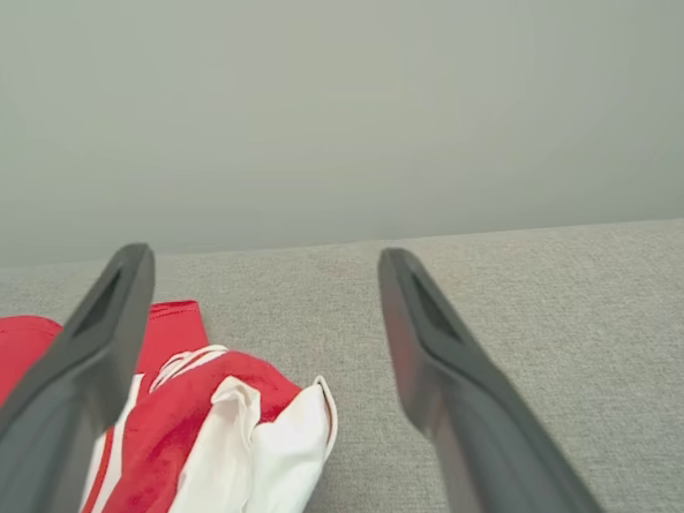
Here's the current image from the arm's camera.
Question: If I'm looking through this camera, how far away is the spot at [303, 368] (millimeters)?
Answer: Around 325 millimeters.

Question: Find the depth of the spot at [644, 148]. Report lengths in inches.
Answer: That's 23.8 inches.

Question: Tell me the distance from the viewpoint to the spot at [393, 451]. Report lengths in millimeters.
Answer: Roughly 275 millimeters.

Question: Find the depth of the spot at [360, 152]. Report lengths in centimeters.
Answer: The camera is 61.7 centimeters from the spot at [360, 152].

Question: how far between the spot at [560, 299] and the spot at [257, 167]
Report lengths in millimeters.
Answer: Around 363 millimeters, point to point.

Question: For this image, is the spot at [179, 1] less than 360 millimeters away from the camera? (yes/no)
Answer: No

